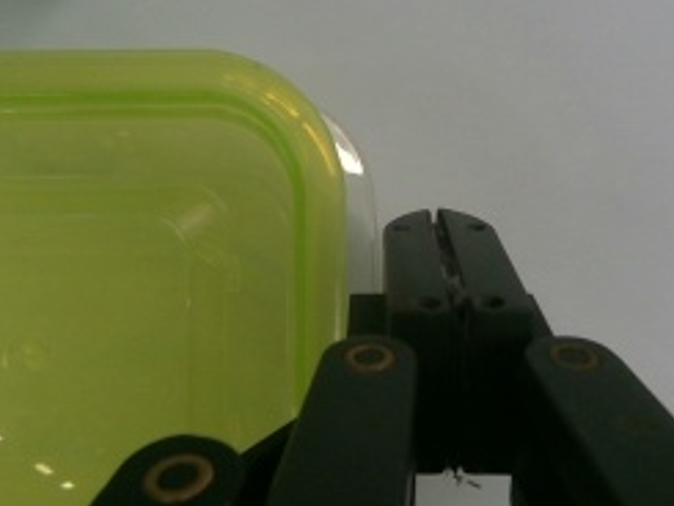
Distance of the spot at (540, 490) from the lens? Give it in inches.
3 inches.
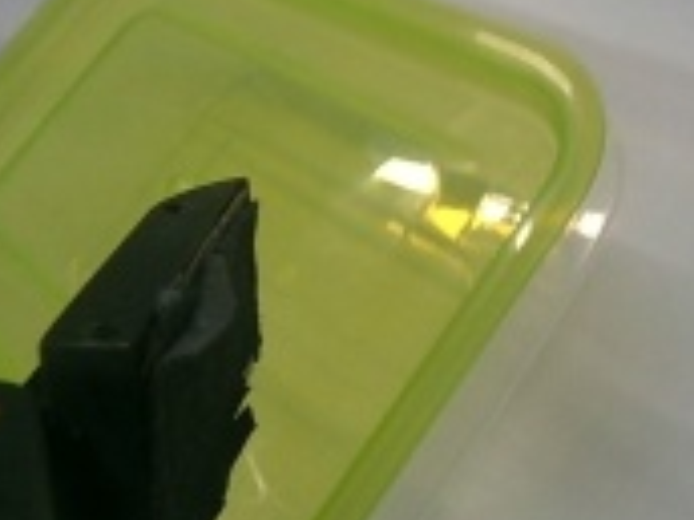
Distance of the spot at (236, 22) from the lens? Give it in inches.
10 inches.
